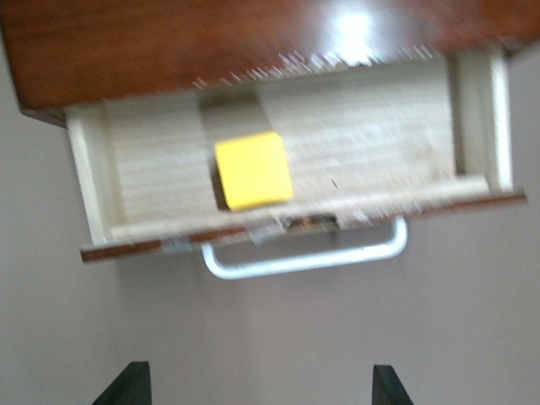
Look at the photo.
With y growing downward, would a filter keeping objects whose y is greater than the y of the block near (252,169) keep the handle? yes
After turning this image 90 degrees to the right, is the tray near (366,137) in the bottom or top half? bottom
